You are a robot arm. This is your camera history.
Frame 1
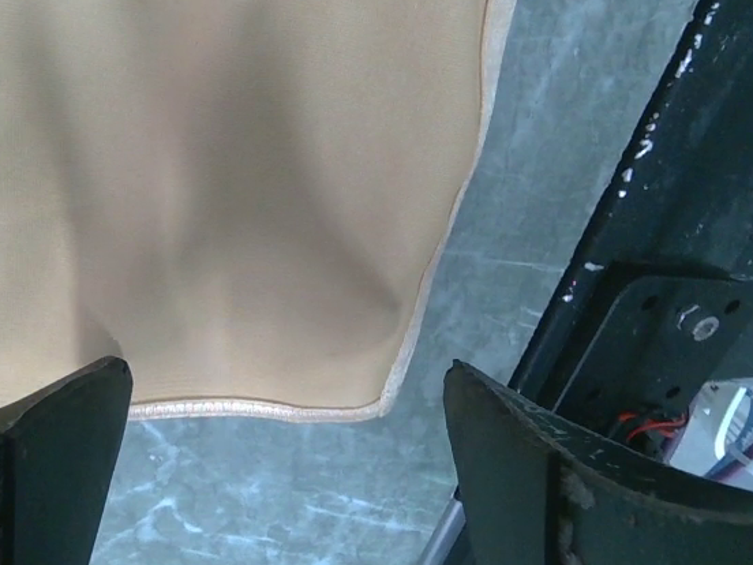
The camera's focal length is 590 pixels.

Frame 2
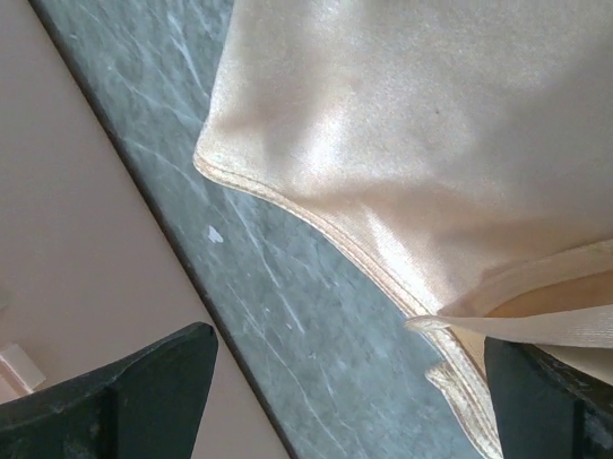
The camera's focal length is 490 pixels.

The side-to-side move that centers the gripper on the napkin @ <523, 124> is 1.7 inches to the right.
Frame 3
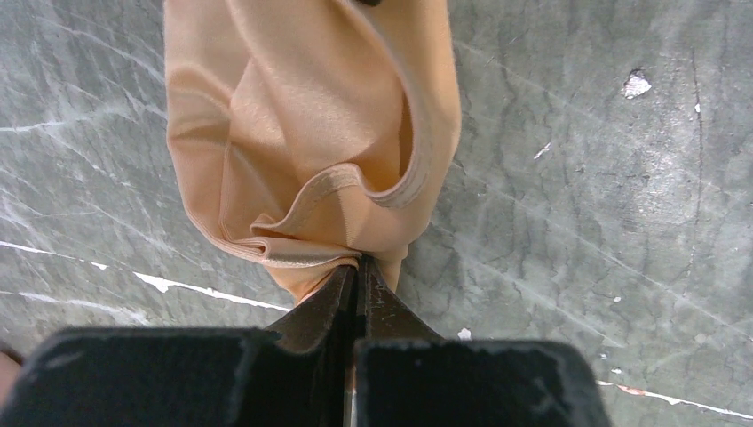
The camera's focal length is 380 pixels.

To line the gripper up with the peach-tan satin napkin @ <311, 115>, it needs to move 0.5 inches to the left.
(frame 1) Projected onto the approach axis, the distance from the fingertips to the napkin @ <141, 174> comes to 1.1 inches.
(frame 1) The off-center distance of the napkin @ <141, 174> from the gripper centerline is 1.3 inches to the left.
